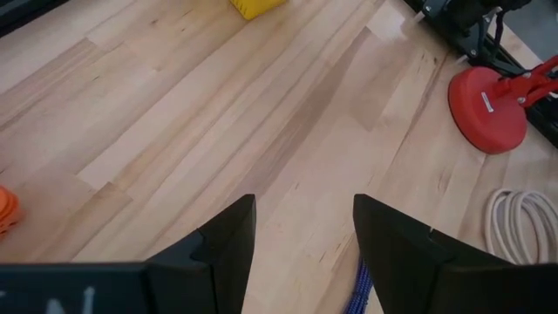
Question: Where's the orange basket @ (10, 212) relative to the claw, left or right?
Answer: left

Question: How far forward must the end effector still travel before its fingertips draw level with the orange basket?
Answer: around 2.4 in

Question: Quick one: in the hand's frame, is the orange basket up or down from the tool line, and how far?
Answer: down 1.5 in

